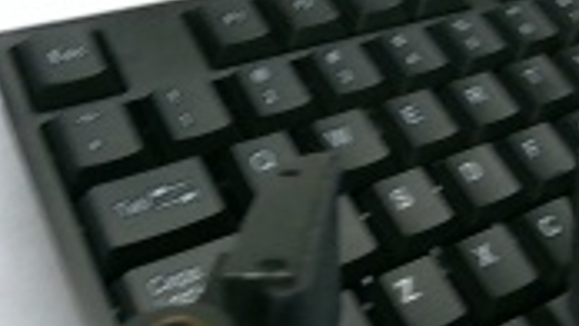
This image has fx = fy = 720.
[request] Depth estimate for pixel (410, 111), please. Reply in plain English.
[reply] In this image, the depth of pixel (410, 111) is roughly 0.166 meters.
[request] Depth reading at pixel (111, 201)? Reply in plain English.
[reply] The z-distance from the camera to pixel (111, 201) is 0.143 meters.
[request] Measured from the camera, is pixel (297, 317) farther than pixel (118, 197)? Answer yes or no.
[reply] no
[request] i need the depth for pixel (414, 104)
Reply in plain English.
[reply] Pixel (414, 104) appears at a camera distance of 0.167 meters.
